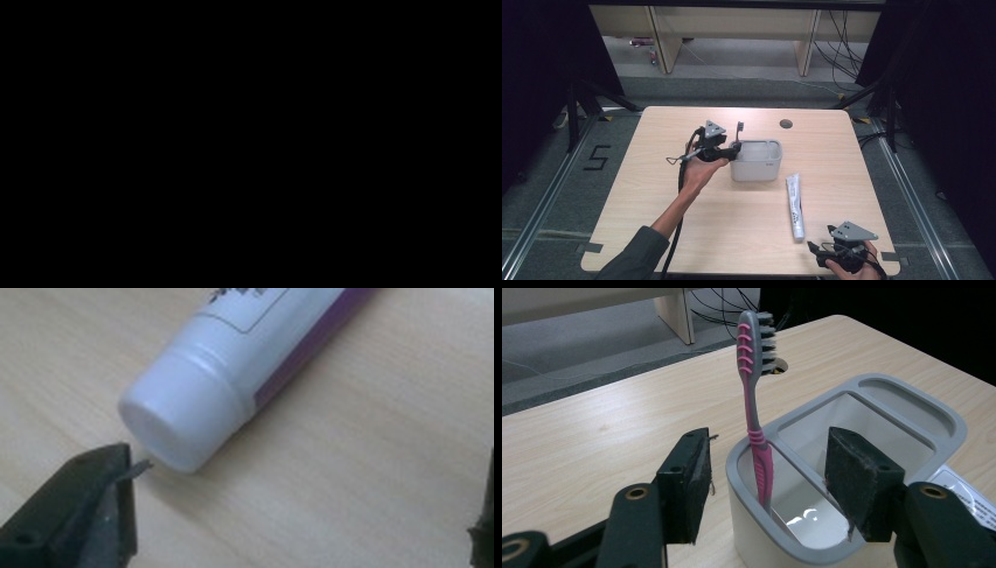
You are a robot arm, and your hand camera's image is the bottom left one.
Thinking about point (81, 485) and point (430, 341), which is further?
point (430, 341)

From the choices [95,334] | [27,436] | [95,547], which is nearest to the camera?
[95,547]

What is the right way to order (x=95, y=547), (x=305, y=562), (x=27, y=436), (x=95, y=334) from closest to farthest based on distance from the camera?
(x=95, y=547) < (x=305, y=562) < (x=27, y=436) < (x=95, y=334)

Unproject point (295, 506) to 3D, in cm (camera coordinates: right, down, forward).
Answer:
(1.3, 2.1, 14.1)

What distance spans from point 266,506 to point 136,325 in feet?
0.26

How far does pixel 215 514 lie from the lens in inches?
5.52

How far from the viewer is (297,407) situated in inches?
6.20

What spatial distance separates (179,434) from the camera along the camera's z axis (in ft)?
0.41

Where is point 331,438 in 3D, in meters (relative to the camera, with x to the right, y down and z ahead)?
(0.025, 0.003, 0.152)

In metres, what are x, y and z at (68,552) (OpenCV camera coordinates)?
(-0.023, 0.016, 0.067)

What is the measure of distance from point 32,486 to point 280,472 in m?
0.07

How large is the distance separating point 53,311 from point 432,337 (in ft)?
0.42

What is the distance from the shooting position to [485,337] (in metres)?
0.17

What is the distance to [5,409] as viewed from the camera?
0.16 metres

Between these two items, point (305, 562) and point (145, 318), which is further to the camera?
point (145, 318)

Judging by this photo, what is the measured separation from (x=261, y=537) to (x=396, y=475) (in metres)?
0.04

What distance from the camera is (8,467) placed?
0.15 metres

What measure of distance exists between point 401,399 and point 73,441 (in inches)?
3.86

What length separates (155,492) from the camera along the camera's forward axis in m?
0.14

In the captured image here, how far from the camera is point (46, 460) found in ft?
0.49

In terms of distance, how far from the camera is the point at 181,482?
0.14 meters

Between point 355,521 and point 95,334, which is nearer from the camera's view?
point 355,521

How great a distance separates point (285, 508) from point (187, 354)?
0.158ft
